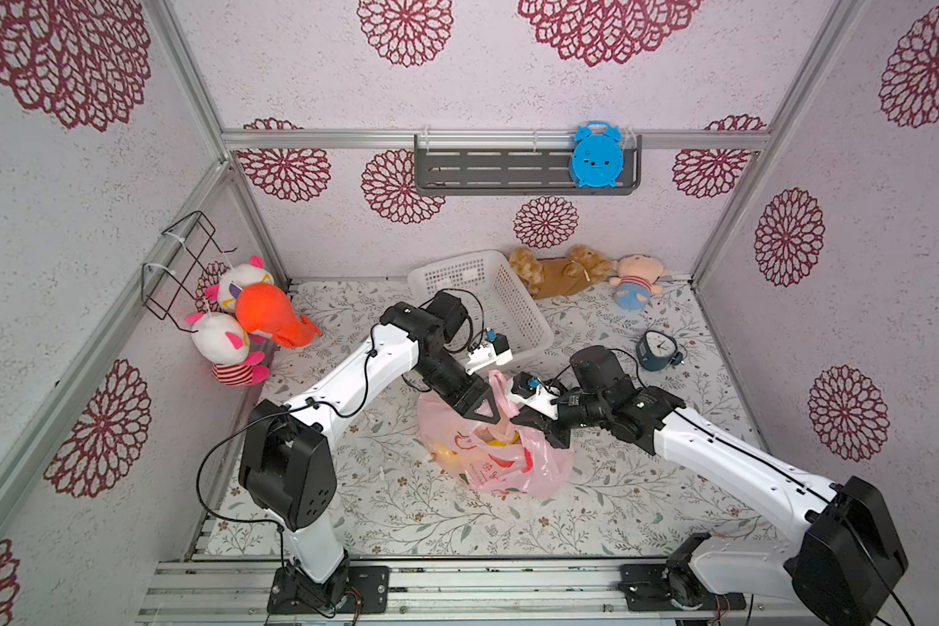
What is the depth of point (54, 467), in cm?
59.0
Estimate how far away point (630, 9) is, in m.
0.781
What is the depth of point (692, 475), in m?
0.885
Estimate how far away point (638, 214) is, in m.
1.123
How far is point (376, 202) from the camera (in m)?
1.093
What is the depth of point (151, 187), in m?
0.763
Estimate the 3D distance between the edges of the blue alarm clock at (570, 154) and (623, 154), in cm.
10.9
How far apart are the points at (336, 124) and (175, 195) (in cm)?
34.7
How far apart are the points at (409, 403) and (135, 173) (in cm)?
66.0
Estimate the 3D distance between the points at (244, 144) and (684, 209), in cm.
105.7
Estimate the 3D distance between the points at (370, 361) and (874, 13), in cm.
99.5
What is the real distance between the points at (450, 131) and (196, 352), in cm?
68.4
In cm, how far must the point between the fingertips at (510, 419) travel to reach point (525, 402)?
11.0
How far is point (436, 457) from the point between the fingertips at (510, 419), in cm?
21.6
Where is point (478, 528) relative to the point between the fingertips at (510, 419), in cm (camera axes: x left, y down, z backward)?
5.7, 21.4, -4.5
